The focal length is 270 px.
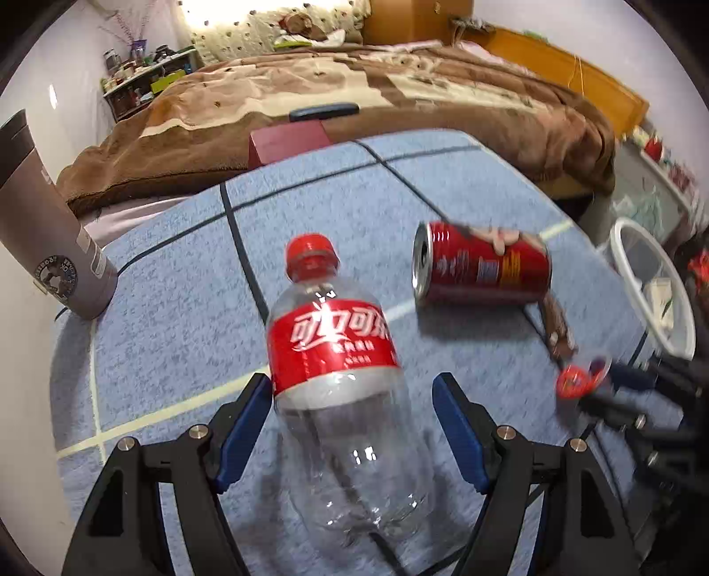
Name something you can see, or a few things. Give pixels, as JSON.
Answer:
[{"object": "empty clear cola bottle", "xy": [336, 398]}]

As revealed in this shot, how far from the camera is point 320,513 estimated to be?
3.40 inches

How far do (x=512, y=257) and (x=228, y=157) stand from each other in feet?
1.336

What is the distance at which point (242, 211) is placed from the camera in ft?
0.781

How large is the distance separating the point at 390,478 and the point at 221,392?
0.119 m

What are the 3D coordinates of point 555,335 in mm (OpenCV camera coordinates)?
(161, 23, 170)

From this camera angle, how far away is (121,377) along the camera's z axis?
15.6 cm

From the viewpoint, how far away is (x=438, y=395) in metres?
0.105

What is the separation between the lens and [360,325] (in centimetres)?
11.7

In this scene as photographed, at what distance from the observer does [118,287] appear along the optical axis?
0.652 feet

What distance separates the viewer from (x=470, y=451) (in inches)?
2.83

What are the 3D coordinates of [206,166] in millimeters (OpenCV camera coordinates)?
(-221, -214, 336)

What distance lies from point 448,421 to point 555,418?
0.409 ft

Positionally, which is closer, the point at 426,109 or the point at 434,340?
the point at 434,340

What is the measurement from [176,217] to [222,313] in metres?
0.149

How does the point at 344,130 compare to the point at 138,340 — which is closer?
the point at 138,340

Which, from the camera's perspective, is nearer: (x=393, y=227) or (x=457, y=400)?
(x=457, y=400)

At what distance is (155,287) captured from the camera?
0.197 metres
